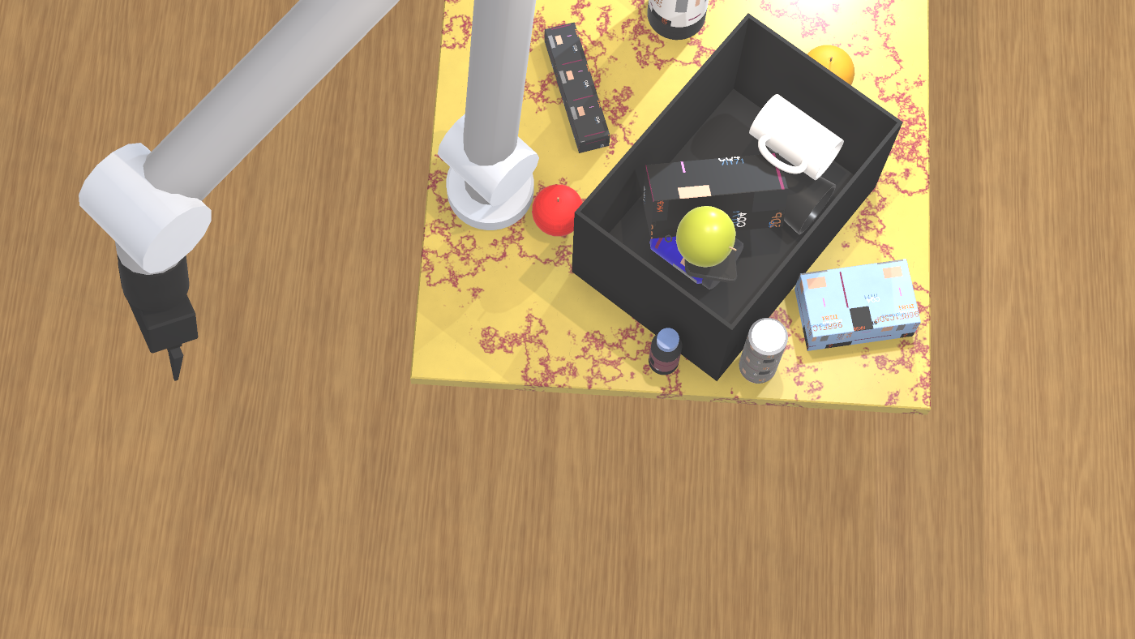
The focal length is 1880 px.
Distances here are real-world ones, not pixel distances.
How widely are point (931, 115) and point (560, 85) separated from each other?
122.4 cm

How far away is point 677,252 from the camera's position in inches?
103.05

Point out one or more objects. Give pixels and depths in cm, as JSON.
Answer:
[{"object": "box", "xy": [576, 87], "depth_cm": 273.6}, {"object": "can", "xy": [763, 350], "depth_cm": 250.7}]

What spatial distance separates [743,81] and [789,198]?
0.681 ft

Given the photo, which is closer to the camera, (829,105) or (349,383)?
(829,105)

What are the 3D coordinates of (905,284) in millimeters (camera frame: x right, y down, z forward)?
(469, -49, 2618)

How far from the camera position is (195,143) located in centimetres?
196.8

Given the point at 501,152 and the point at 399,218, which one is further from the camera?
the point at 399,218

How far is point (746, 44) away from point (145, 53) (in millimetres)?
1564

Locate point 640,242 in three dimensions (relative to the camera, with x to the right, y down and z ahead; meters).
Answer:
(0.105, -0.111, 2.696)

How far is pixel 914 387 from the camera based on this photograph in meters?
2.633

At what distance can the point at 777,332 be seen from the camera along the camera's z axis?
251.5 centimetres

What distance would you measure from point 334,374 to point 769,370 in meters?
1.198

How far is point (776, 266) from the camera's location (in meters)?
2.687

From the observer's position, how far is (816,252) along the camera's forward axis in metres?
2.647

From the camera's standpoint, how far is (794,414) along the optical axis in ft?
11.560

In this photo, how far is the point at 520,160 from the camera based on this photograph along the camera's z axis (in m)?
2.556
